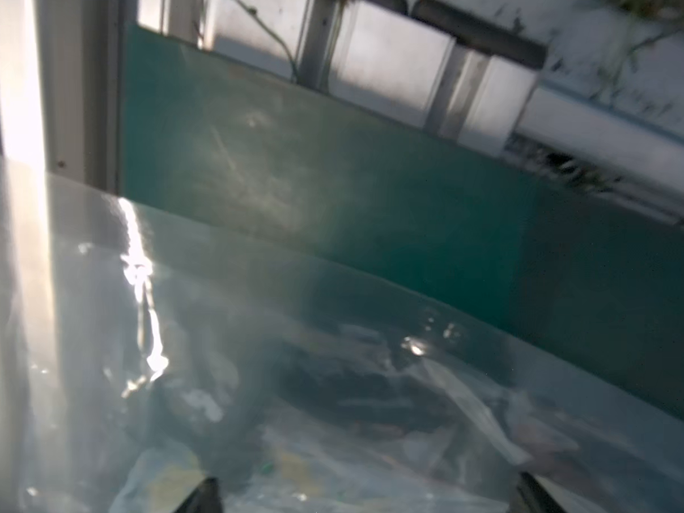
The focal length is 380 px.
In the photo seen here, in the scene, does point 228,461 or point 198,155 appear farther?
point 228,461

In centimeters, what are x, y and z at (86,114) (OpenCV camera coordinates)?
(-5.8, -3.1, 9.1)

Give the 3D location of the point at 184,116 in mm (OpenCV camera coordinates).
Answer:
(-32, -27, 82)

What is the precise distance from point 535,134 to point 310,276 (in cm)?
5.9

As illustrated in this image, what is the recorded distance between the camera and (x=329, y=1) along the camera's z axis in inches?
2.96

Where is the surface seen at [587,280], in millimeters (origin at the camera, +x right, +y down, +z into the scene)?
(52, 5, 77)

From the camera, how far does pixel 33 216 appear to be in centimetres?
9.9

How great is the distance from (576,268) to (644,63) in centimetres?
4.3

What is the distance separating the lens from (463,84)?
0.076 meters

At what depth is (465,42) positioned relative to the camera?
0.242ft

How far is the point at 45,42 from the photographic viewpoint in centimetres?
8.3

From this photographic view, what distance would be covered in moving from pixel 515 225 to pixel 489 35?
0.035 meters

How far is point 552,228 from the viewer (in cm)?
7.5

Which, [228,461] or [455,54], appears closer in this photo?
[455,54]

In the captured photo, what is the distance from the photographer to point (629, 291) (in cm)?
7.6

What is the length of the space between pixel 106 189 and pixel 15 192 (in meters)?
0.023

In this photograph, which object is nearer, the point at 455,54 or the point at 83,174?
the point at 455,54

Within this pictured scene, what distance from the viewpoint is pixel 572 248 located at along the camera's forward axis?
75 millimetres

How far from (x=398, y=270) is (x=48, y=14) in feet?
0.286

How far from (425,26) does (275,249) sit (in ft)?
0.176

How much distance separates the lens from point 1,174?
96mm
